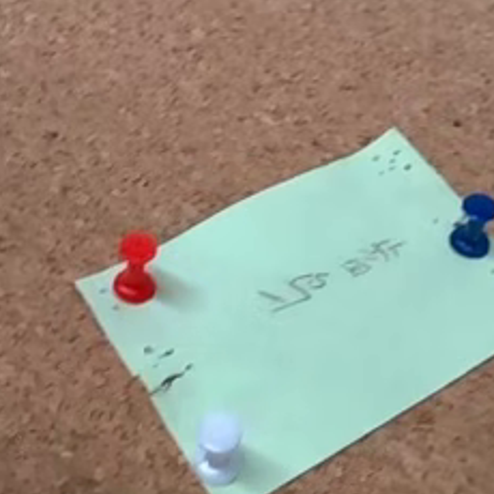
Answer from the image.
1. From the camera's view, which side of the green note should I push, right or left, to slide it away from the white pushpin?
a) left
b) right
a
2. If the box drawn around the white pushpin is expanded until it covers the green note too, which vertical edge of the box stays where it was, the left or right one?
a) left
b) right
a
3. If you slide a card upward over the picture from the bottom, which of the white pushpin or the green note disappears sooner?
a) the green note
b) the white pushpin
b
